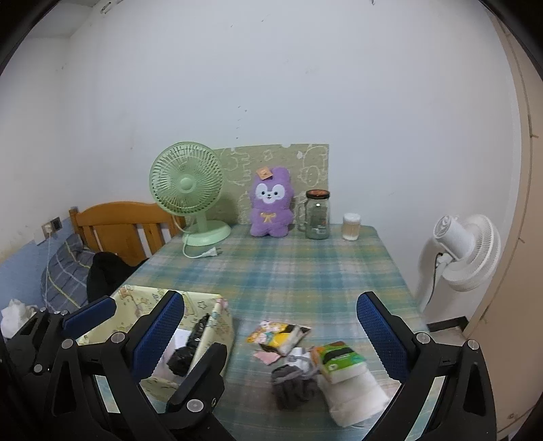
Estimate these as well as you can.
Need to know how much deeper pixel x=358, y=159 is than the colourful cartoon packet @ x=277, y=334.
34.3 centimeters
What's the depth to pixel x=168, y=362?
22.6 centimeters
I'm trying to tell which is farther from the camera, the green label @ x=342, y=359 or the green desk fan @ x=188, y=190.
the green desk fan
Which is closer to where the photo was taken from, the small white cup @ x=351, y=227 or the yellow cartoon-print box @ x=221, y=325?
the yellow cartoon-print box
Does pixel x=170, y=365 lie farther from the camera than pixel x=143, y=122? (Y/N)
N
